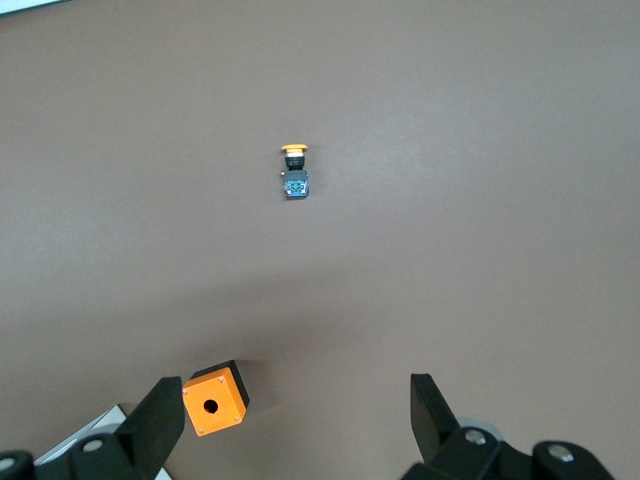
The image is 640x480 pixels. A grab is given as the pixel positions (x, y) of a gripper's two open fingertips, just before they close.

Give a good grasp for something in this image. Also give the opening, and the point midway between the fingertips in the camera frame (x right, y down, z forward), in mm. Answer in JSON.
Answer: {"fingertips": [[279, 172], [313, 171]], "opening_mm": 53, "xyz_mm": [-40, -107, 592]}

